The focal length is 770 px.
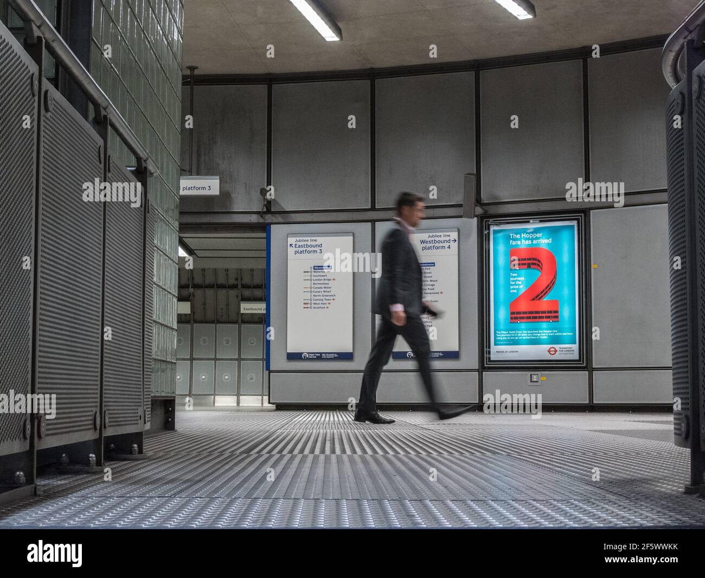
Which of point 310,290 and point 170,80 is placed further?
point 310,290

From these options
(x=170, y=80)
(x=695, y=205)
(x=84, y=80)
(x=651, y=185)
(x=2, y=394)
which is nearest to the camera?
(x=2, y=394)

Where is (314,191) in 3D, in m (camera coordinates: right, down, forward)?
(-0.58, -1.48, 11.72)

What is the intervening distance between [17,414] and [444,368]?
925cm

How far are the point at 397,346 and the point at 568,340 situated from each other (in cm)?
237

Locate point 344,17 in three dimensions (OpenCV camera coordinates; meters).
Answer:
(-0.10, -3.54, 10.11)

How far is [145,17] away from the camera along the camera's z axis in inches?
220

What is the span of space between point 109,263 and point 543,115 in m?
9.09

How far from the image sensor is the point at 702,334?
7.17ft

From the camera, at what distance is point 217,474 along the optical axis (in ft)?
9.19

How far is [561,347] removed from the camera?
10.6m

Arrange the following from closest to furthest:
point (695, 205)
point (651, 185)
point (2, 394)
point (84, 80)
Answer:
1. point (2, 394)
2. point (695, 205)
3. point (84, 80)
4. point (651, 185)

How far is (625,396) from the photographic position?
10336mm

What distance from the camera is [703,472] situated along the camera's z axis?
2275mm

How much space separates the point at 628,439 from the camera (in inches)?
188

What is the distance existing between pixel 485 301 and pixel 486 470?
321 inches

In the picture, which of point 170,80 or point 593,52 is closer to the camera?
point 170,80

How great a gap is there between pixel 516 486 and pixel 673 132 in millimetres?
1252

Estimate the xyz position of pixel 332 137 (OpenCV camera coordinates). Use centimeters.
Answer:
(-30, -231, 1178)

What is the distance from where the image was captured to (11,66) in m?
2.04

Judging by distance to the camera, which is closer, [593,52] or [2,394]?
[2,394]

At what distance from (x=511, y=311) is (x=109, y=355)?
8319 millimetres

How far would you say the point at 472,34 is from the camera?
416 inches
